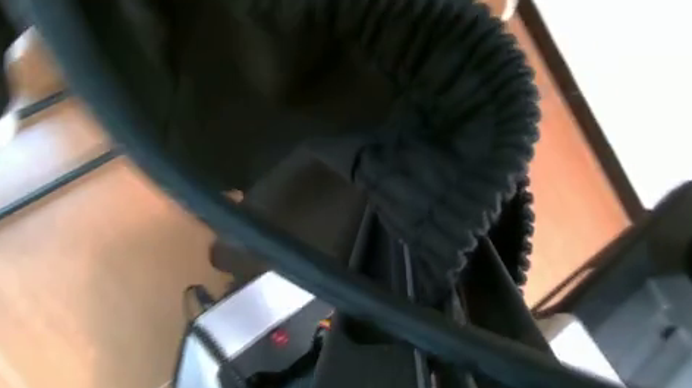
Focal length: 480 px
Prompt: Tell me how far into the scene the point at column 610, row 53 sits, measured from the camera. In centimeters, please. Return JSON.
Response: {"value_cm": 130.1}

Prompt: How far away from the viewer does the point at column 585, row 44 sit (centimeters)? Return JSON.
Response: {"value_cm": 135.4}

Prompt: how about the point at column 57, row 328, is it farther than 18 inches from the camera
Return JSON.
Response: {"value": true}

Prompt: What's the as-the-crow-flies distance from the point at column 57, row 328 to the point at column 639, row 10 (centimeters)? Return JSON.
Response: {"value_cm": 157.0}

